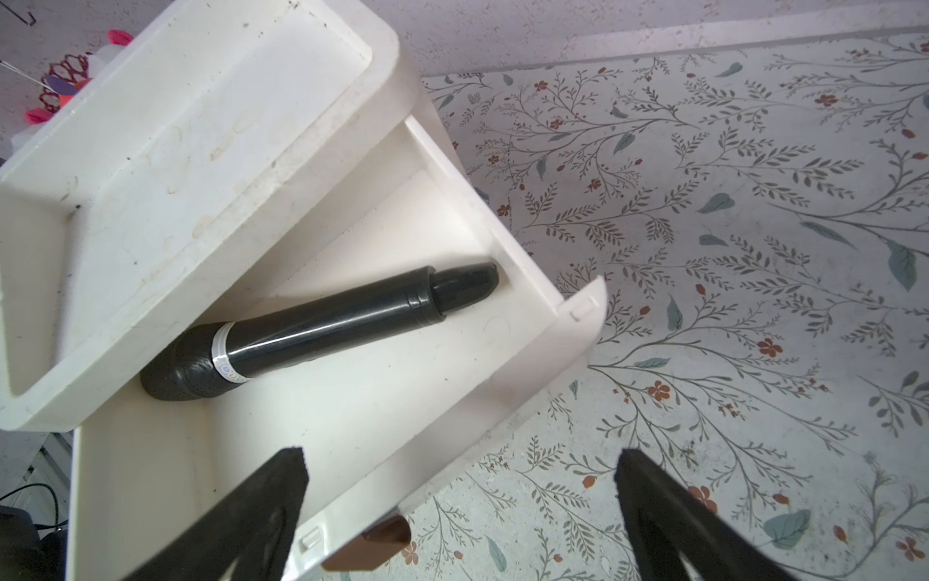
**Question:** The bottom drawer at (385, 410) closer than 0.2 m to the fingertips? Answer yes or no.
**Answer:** Yes.

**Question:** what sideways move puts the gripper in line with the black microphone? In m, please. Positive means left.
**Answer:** +0.146

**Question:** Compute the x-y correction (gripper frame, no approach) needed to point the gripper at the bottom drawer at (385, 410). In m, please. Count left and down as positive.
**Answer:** (+0.045, +0.057)

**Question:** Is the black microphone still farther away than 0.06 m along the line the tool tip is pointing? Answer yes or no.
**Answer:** Yes.

